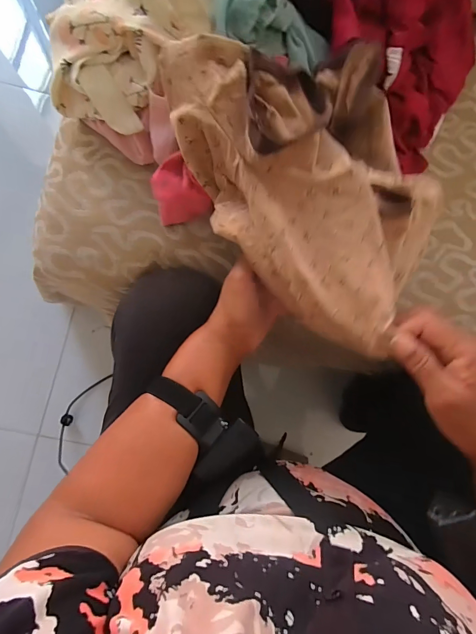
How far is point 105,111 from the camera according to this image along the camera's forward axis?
0.420 meters

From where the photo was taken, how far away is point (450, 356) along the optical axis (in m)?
0.279

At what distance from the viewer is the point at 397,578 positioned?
25.0 cm

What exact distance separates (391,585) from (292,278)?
0.779 ft

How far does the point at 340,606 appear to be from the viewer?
22.9 cm

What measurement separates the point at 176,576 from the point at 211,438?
0.134m

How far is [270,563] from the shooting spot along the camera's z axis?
0.258 m

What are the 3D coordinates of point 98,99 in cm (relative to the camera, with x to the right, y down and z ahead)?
(-16.1, -25.2, 41.6)

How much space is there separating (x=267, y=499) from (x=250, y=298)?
0.650ft

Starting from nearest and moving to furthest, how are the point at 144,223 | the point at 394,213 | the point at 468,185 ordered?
the point at 394,213 < the point at 144,223 < the point at 468,185

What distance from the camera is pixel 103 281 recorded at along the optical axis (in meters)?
0.472

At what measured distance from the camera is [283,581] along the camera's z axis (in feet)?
0.811

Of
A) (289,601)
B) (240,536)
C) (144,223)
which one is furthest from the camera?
(144,223)

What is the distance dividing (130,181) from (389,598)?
47.4 cm

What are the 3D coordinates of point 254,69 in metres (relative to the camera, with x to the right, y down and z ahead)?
(0.015, -0.235, 0.341)

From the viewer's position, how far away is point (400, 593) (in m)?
0.237

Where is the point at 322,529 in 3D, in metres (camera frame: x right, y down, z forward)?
(0.073, 0.183, 0.310)

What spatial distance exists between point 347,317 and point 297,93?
0.816ft

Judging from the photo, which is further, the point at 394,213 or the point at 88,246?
the point at 88,246

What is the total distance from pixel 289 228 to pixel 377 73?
183 millimetres

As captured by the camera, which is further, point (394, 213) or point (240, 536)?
point (394, 213)

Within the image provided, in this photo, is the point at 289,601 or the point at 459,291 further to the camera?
the point at 459,291

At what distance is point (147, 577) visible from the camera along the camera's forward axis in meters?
0.237
